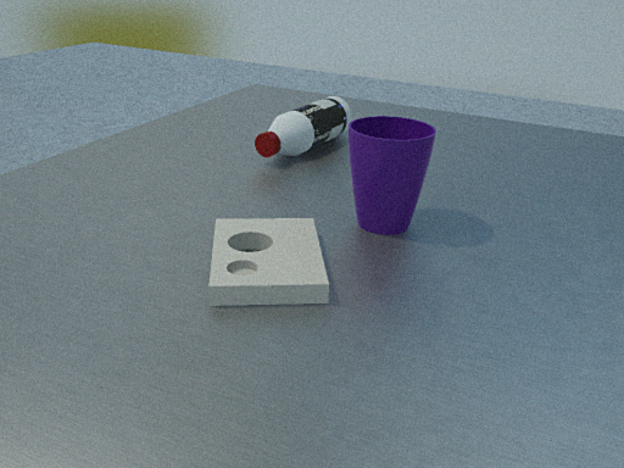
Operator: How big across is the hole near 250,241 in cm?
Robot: 3.9
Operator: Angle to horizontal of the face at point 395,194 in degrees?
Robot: 81
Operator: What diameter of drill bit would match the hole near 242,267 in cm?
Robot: 2.5
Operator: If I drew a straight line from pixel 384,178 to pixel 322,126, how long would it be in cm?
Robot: 26.4
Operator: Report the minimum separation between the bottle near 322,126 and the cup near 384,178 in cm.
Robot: 15.4
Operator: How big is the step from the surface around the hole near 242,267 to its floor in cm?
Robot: 0.8
